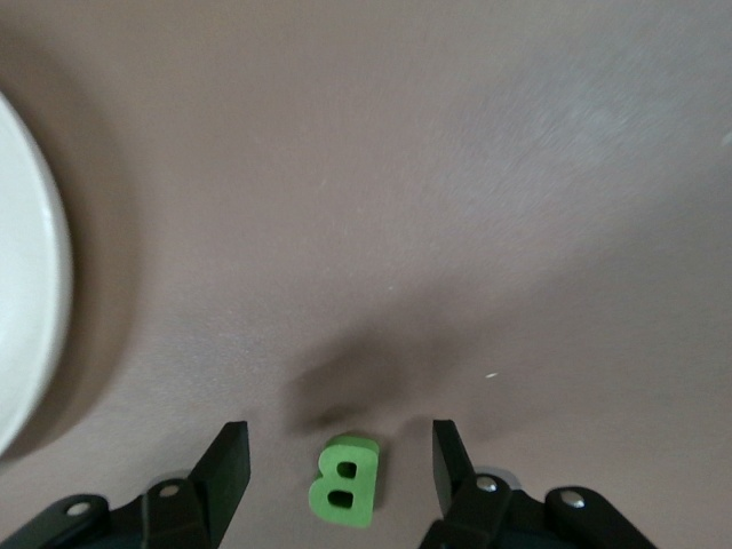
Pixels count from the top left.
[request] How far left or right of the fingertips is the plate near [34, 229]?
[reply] Left 118 mm
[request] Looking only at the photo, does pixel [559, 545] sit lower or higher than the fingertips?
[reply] Lower
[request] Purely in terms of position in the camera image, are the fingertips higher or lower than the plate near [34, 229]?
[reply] Lower
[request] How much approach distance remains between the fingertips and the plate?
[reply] 16 mm
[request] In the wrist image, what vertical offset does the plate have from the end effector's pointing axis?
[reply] Up 77 mm
